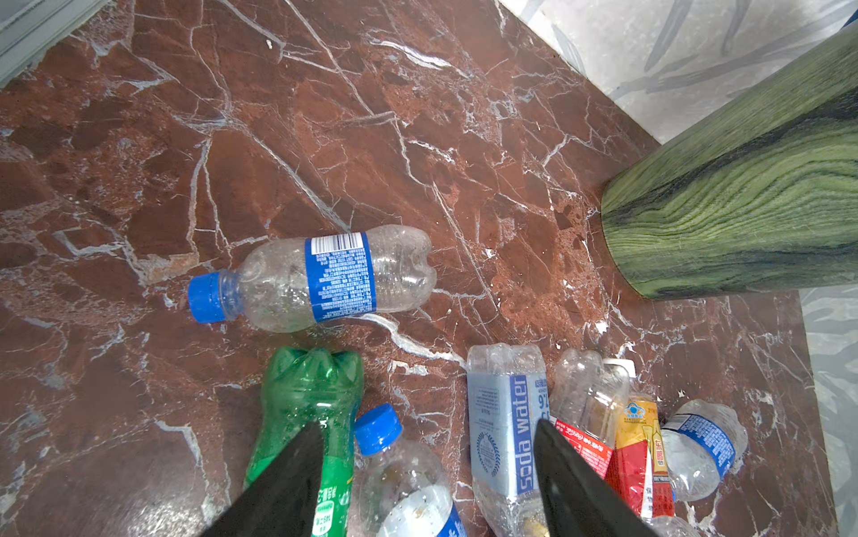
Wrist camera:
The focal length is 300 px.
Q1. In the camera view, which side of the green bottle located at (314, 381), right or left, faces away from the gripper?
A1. left

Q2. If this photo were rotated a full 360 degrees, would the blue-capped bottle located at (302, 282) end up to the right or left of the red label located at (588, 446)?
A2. left

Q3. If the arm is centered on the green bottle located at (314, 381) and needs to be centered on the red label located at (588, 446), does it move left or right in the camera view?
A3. right

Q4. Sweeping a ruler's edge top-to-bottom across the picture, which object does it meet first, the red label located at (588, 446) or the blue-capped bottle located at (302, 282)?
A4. the blue-capped bottle

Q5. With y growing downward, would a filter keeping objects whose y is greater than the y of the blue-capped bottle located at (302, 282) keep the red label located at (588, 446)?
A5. yes

